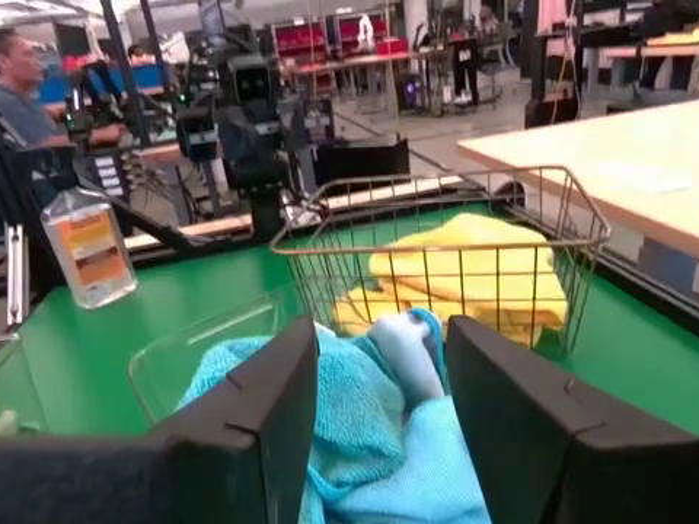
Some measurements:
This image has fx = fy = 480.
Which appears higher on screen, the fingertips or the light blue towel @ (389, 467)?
the fingertips

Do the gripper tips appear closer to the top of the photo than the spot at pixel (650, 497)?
yes

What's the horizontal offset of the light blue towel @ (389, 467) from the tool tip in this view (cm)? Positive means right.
1.3

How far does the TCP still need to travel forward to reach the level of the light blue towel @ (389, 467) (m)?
0.090

